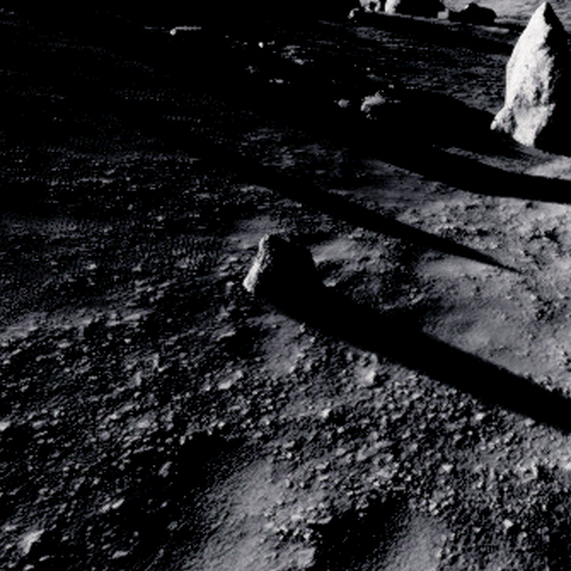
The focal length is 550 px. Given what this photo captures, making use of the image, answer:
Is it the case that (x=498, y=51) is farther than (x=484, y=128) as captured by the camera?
Yes

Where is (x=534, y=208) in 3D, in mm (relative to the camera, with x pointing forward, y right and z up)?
(8174, 3797, 1145)

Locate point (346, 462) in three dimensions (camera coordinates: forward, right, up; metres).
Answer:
(3.21, 0.38, -1.10)

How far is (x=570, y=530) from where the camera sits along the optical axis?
9.02ft

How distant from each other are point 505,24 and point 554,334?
41.6 m

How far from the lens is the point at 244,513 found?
2.85 metres

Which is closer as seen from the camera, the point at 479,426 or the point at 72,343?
the point at 479,426

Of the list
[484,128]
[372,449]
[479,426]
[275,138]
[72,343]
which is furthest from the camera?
[484,128]

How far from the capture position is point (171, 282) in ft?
16.9

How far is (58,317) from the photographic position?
173 inches

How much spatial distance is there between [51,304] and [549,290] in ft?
15.5

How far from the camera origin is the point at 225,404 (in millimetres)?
3674

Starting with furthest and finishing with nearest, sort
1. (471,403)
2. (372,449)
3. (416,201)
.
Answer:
(416,201), (471,403), (372,449)

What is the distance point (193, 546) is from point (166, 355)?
1.71 metres

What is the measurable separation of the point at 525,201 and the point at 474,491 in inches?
259

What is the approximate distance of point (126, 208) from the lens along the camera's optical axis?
6370 millimetres

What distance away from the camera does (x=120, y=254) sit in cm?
542

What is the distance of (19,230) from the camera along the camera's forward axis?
550 cm

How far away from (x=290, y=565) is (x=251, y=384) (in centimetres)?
152

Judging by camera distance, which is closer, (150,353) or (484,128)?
(150,353)

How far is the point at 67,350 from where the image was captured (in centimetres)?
404

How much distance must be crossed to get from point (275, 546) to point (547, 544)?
1514 mm

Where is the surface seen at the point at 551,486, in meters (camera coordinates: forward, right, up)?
(3.06, 1.66, -1.25)
